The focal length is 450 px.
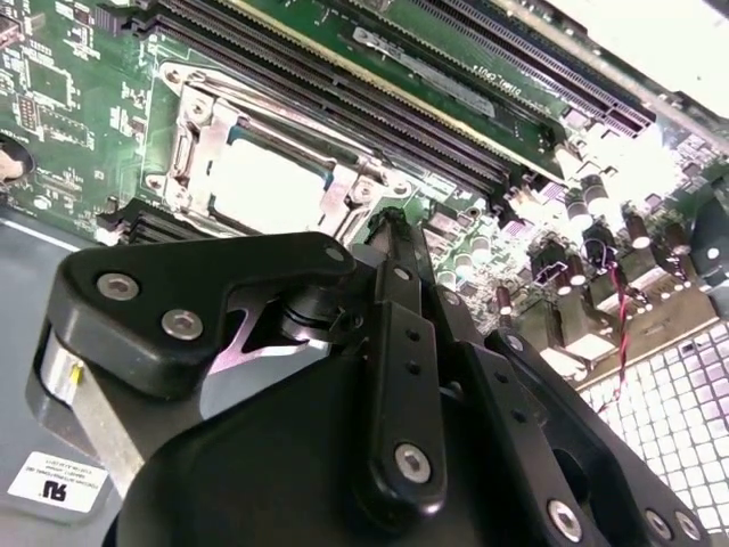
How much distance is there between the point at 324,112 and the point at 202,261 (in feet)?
0.299

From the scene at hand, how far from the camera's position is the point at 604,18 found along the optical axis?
70 millimetres

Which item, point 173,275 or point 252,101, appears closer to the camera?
point 173,275

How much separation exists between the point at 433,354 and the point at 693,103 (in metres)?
0.065

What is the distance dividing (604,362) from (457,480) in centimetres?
15.8

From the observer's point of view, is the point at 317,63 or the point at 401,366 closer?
the point at 401,366

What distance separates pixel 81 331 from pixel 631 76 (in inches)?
3.88

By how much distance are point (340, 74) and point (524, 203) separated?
0.078 meters

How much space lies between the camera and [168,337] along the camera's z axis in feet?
0.233

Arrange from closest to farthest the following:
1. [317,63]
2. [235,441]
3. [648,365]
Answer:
[235,441], [317,63], [648,365]

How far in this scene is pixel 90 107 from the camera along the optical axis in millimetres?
179

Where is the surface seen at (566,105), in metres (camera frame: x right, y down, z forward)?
(0.068, -0.055, 0.150)

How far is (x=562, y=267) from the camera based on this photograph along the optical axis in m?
0.189

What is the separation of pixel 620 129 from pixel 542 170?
3.5 centimetres

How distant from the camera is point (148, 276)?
80mm

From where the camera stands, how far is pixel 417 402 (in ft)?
0.250

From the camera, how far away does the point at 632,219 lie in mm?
178

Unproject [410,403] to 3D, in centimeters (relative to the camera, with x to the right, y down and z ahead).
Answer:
(0.8, 2.2, 7.5)

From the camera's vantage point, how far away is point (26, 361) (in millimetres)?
198

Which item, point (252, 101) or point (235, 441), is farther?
point (252, 101)

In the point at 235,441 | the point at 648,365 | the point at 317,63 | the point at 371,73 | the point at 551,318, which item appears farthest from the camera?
the point at 551,318

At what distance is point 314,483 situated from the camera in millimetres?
63

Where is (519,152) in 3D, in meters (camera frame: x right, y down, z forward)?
(0.046, -0.035, 0.132)
